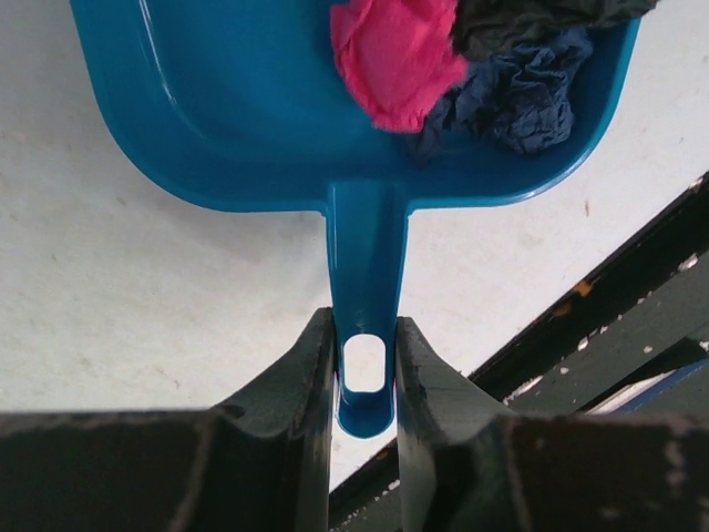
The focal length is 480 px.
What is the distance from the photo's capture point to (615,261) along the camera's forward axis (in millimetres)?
194

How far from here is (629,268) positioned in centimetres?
19.1

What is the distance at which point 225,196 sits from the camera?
115mm

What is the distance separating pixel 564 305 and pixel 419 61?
14.8 centimetres

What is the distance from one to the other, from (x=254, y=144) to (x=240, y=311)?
0.077 m

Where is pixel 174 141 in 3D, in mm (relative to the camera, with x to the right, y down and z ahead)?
(-45, -31, 120)

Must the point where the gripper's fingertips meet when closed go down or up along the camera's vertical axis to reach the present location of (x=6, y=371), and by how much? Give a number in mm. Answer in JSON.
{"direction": "down", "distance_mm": 25}

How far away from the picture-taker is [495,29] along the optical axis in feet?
0.318

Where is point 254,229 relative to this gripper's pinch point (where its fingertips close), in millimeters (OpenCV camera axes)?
(-39, -30, 13)

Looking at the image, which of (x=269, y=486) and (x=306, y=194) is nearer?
(x=269, y=486)

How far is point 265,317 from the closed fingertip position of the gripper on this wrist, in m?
0.056

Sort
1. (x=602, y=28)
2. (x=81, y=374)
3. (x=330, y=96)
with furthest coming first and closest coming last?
1. (x=81, y=374)
2. (x=330, y=96)
3. (x=602, y=28)

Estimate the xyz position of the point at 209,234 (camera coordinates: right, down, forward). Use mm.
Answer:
(-48, -11, 162)

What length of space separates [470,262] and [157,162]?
0.112 meters

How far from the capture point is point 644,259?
0.187 m

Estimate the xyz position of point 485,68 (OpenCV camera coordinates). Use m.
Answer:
(0.032, -0.048, 0.113)

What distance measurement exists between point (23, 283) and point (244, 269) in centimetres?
7.6

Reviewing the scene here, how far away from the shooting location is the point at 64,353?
0.635 feet

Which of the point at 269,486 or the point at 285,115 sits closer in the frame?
the point at 269,486

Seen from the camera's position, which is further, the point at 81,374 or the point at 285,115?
the point at 81,374

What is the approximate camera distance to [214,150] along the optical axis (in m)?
0.128

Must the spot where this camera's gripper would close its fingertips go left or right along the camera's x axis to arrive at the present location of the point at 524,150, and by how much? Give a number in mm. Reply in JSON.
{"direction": "right", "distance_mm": 38}

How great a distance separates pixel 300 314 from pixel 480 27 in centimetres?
12.3

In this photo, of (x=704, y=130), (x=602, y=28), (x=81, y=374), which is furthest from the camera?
(x=81, y=374)

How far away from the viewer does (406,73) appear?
3.98 inches

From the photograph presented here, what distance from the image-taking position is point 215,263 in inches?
6.69

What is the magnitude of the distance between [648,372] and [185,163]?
8.81 inches
